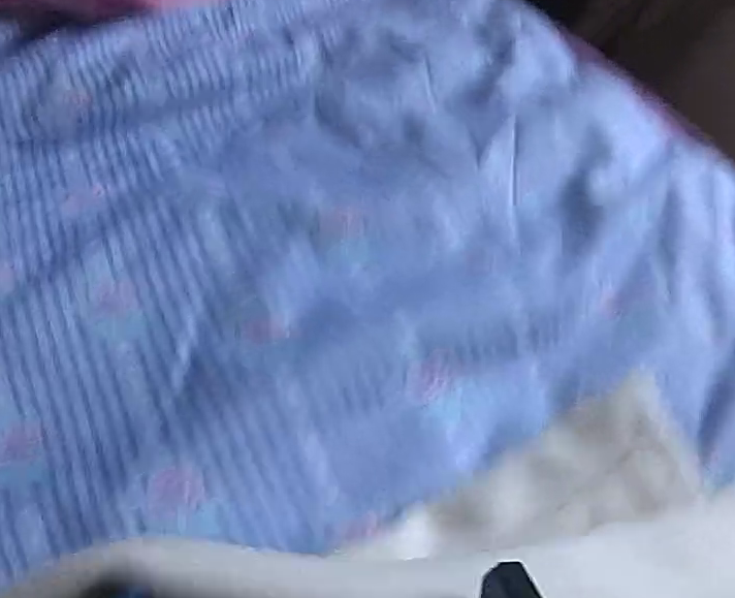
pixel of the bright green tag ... Not in this picture
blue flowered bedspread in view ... Yes
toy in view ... No
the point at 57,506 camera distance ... 19 centimeters
